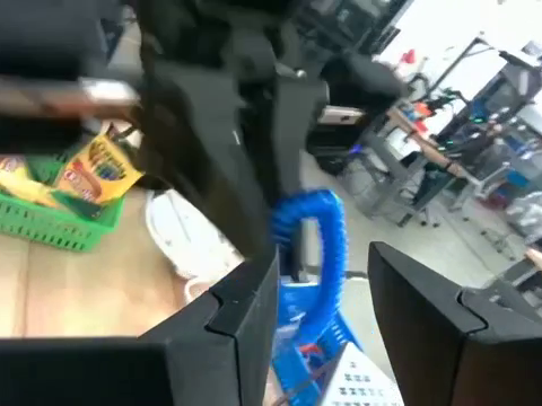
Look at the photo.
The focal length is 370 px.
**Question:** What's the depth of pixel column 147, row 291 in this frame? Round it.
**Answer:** Depth: 42cm.

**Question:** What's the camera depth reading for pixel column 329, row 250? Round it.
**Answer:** I'd estimate 14cm.

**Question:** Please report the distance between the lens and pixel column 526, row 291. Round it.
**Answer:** The depth is 263cm.

